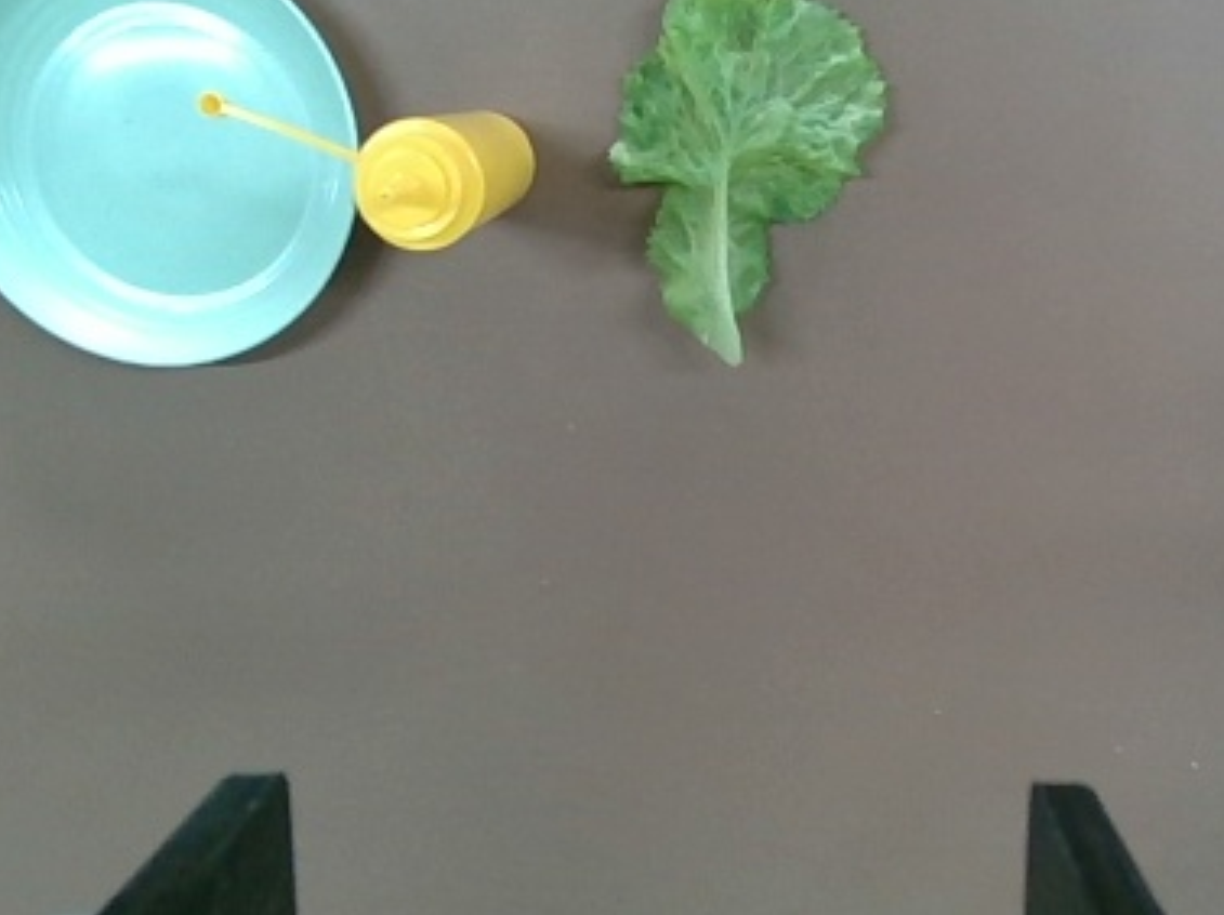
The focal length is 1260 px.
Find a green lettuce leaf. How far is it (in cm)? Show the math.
Location: (758, 98)
Endpoints: (652, 262), (817, 1)
Apparent size = √((817 - 652)² + (262 - 1)²) = 309 px
True size ≈ 14.0 cm
Distance from the camera = focal length × true size / apparent size = 1260 × 14.0 / 309 = 57.1 cm
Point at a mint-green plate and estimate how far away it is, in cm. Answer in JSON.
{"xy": [150, 228], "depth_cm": 59.9}
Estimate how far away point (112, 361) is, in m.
0.619
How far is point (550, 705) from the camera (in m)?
0.653
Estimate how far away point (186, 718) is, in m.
0.659
